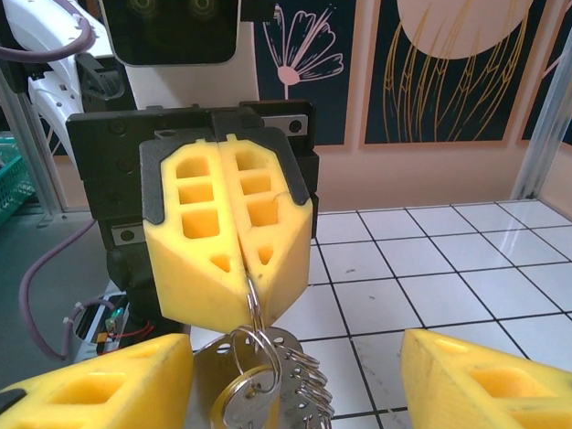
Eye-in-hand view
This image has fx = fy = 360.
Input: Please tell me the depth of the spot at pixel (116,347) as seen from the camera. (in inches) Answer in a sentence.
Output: Measured from the camera, the spot at pixel (116,347) is 16.6 inches away.
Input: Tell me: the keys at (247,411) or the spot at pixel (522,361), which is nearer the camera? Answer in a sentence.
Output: Out of the keys at (247,411) and the spot at pixel (522,361), closest to the camera is the spot at pixel (522,361).
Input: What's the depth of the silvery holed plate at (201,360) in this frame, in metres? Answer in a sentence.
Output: The distance from the camera to the silvery holed plate at (201,360) is 0.096 metres.
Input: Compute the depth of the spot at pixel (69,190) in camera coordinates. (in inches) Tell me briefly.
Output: The depth of the spot at pixel (69,190) is 27.8 inches.
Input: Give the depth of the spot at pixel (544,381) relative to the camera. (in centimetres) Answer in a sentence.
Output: The z-distance from the camera to the spot at pixel (544,381) is 6.3 centimetres.
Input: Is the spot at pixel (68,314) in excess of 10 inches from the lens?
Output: Yes
